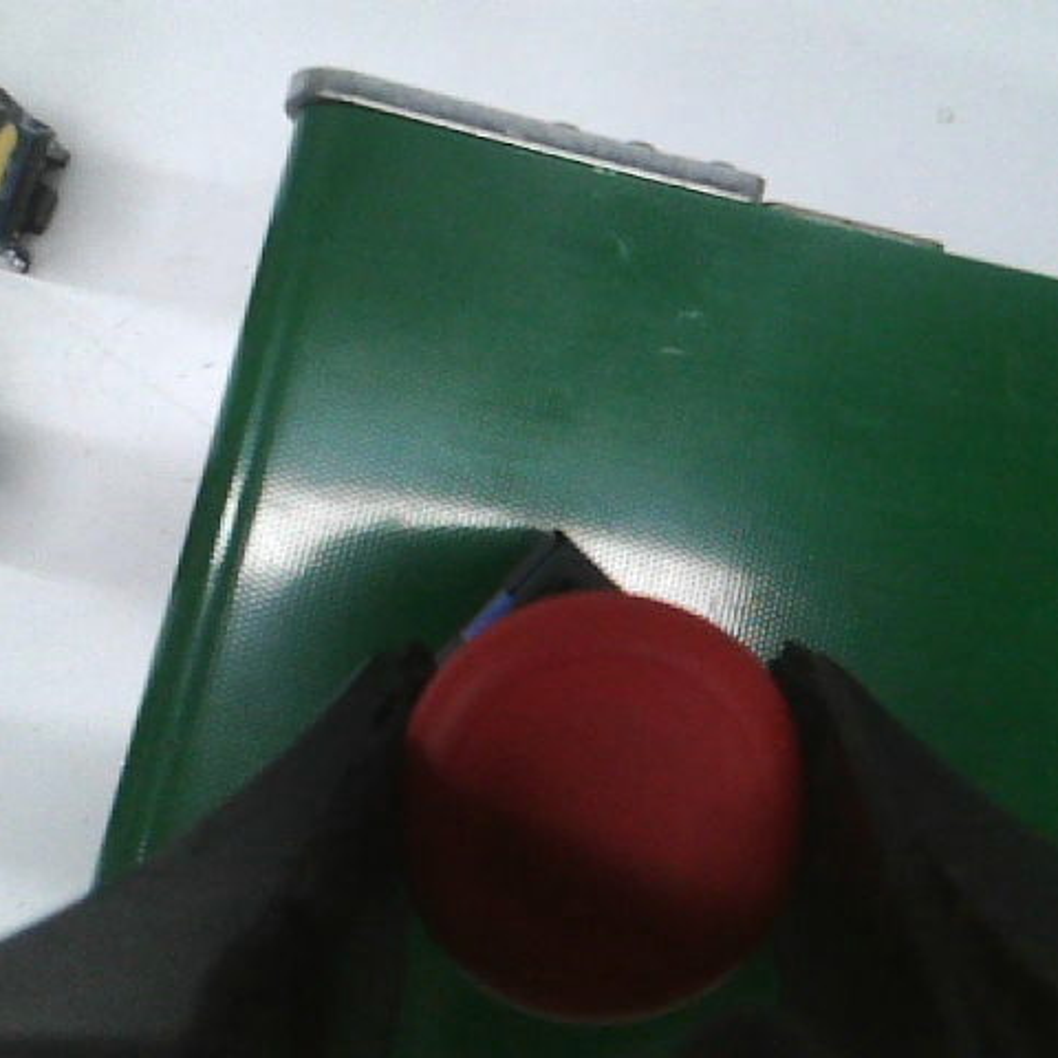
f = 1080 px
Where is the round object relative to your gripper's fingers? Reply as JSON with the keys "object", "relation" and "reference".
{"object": "round red object", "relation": "between", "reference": "dark gripper fingers"}
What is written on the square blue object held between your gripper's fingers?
The object between your fingers is round and red, not square and blue, and no writing is visible on it.
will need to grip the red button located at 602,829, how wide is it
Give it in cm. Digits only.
3.8
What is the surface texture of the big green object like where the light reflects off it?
It has a fine, regular pattern of tiny bumps or dimples.
